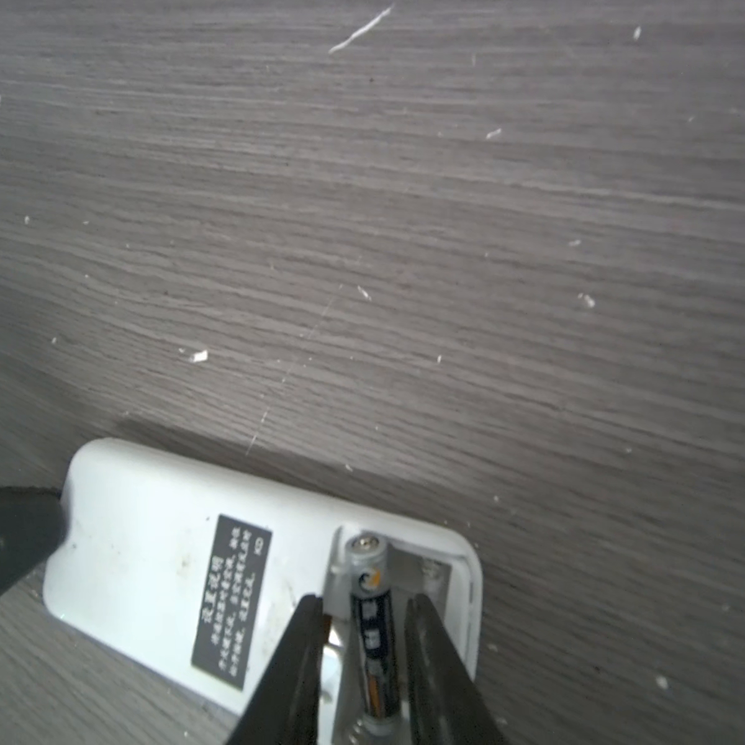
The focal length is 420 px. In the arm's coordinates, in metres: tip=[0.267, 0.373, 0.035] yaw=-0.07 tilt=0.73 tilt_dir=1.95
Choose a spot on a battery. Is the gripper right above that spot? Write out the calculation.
Battery: pixel (366, 552)
Going straight down, the gripper lands at: (363, 616)
Error right in the picture ≈ 0.002 m
Error up in the picture ≈ 0.014 m
Picture right, in the arm's axes = (cos(yaw), sin(yaw)) = (cos(-0.07), sin(-0.07)) = (0.998, -0.070)
Picture up, in the arm's axes = (-sin(yaw), cos(yaw)) = (0.070, 0.998)
Move = error right * picture right + error up * picture up = 0.002 * (0.998, -0.070) + 0.014 * (0.070, 0.998) = (0.003, 0.014) m
Target = tip + move = (0.267, 0.373) + (0.003, 0.014) = (0.270, 0.387) m
Length of the move = sqrt(0.003^2 + 0.014^2) = 0.014 m
Lined up (within 0.02 m)? 0.014 < 0.02, so yes
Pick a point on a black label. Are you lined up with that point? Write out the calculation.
Black label: pixel (242, 541)
Going straight down, the gripper lands at: (363, 616)
Error right in the picture ≈ -0.035 m
Error up in the picture ≈ 0.014 m
Picture right, in the arm's axes = (cos(yaw), sin(yaw)) = (cos(-0.07), sin(-0.07)) = (0.998, -0.070)
Picture up, in the arm's axes = (-sin(yaw), cos(yaw)) = (0.070, 0.998)
Move = error right * picture right + error up * picture up = -0.035 * (0.998, -0.070) + 0.014 * (0.070, 0.998) = (-0.034, 0.016) m
Target = tip + move = (0.267, 0.373) + (-0.034, 0.016) = (0.233, 0.389) m
Length of the move = sqrt((-0.034)^2 + 0.016^2) = 0.038 m
Lined up (within 0.02 m)? 0.038 >= 0.02, so no
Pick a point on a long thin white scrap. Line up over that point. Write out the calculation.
Long thin white scrap: pixel (338, 50)
Going straight down, the gripper lands at: (363, 616)
Error right in the picture ≈ -0.014 m
Error up in the picture ≈ 0.162 m
Picture right, in the arm's axes = (cos(yaw), sin(yaw)) = (cos(-0.07), sin(-0.07)) = (0.998, -0.070)
Picture up, in the arm's axes = (-sin(yaw), cos(yaw)) = (0.070, 0.998)
Move = error right * picture right + error up * picture up = -0.014 * (0.998, -0.070) + 0.162 * (0.070, 0.998) = (-0.003, 0.163) m
Target = tip + move = (0.267, 0.373) + (-0.003, 0.163) = (0.264, 0.536) m
Length of the move = sqrt((-0.003)^2 + 0.163^2) = 0.163 m
Lined up before moving (within 0.02 m)? 0.163 >= 0.02, so no
